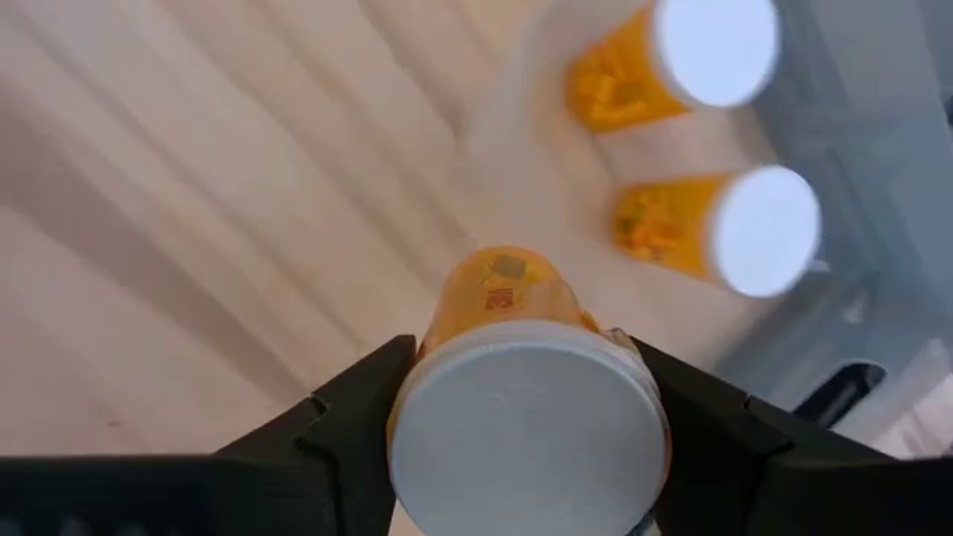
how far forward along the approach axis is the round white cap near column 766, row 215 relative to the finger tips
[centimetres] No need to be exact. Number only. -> 6
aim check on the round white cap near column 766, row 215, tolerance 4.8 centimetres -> No
